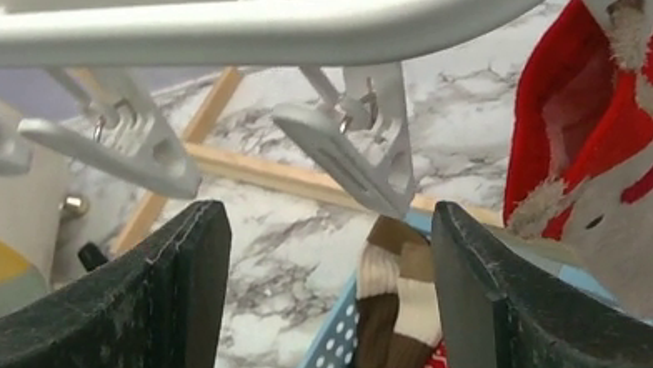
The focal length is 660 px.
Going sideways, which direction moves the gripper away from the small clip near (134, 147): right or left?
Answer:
right
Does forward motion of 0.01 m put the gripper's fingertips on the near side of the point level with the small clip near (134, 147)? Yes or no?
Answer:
yes
